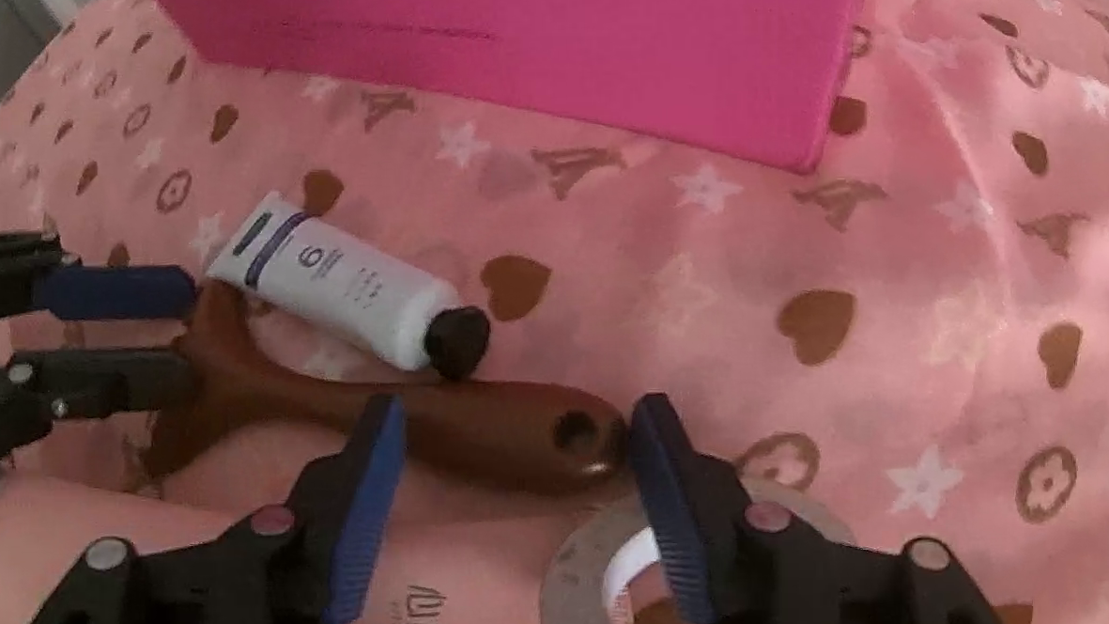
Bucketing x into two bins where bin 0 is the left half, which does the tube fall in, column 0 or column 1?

column 0

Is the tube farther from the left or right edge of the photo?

right

